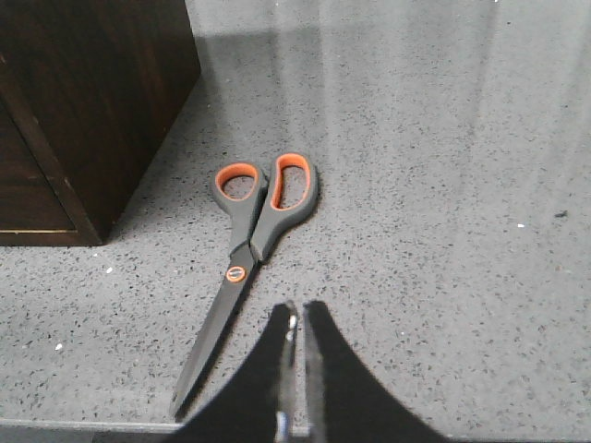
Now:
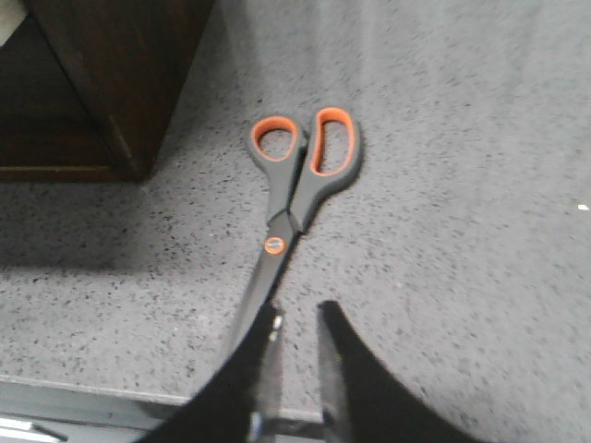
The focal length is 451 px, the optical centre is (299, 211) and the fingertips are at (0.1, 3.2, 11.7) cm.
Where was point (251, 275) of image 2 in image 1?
[213, 304]
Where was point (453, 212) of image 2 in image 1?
[403, 236]
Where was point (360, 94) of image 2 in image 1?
[316, 143]
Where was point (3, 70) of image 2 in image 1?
out of view
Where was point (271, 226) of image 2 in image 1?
[233, 258]
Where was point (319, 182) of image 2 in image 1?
[279, 216]
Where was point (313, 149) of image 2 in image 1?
[273, 189]
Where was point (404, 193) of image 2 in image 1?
[357, 223]
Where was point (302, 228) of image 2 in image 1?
[262, 258]
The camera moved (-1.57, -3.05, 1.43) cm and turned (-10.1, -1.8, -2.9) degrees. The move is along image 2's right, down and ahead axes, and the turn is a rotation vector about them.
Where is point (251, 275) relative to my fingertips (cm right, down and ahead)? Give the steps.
Match in image 1: (213, 304)
Lens distortion: small
Without the rotation = (213, 304) rotated by (10.1, 1.8, 2.9) degrees = (227, 219)
Shift in y = 219 - 275 = -56 px
Pixels from centre = 219 - 211 = 8 px
Depth = (focal length * move down - pixels from centre * move ahead) / shift = (451 * (-3.05) - 8 * 1.43) / (-56) = (-1375.55 - 11.44) / (-56) = -1386.99 / (-56) = 24.8 cm
Right of the camera = (x - centre x) * depth / focal length = (251 - 299) * 24.8 / 451 = -2.6 cm
Down from the camera = (y - centre y) * depth / focal length = (275 - 211) * 24.8 / 451 = 3.5 cm
Offset = (right, down, depth) - fingertips = (-2.6, 3.5, 24.8) - (0.1, 3.2, 11.7) = (-2.7, 0.3, 13.1) cm
Between the fingers? no
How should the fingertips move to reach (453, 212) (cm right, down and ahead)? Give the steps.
Match in image 1: (403, 236)
Lens distortion: small
Without the rotation = (403, 236) rotated by (10.1, 1.8, 2.9) degrees = (419, 162)
Shift in y = 162 - 212 = -50 px
Pixels from centre = 162 - 211 = -49 px
Depth = (focal length * move down - pixels from centre * move ahead) / shift = (451 * (-3.05) - (-49) * 1.43) / (-50) = (-1375.55 - (-70.07)) / (-50) = -1305.48 / (-50) = 26.1 cm
Right of the camera = (x - centre x) * depth / focal length = (453 - 299) * 26.1 / 451 = 8.9 cm
Down from the camera = (y - centre y) * depth / focal length = (212 - 211) * 26.1 / 451 = 0.1 cm
Offset = (right, down, depth) - fingertips = (8.9, 0.1, 26.1) - (0.1, 3.2, 11.7) = (8.8, -3.1, 14.4) cm
Between the fingers? no
